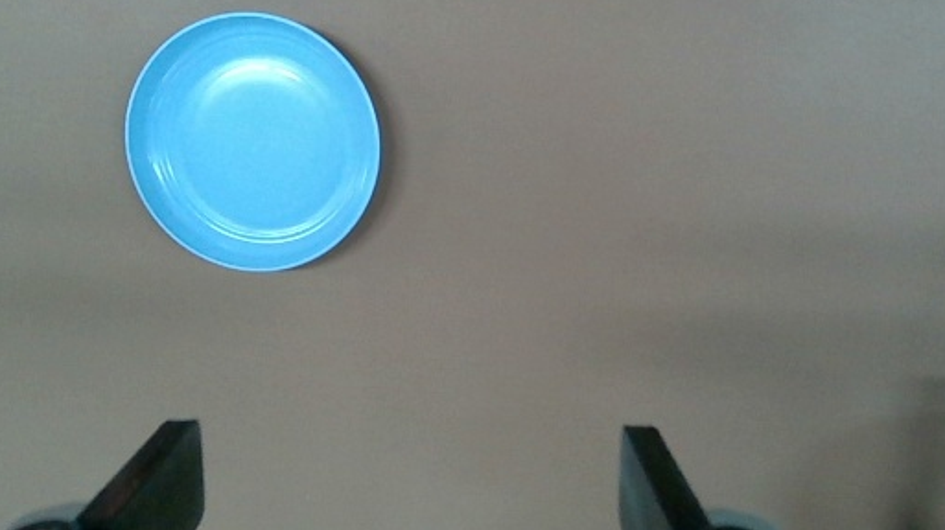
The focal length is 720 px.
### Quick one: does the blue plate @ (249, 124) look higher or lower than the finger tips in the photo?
Higher

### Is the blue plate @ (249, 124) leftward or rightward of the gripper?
Left

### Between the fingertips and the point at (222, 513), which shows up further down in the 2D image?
The point at (222, 513)

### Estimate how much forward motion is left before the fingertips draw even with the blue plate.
About 0.406 m

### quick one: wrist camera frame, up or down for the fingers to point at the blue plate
Up

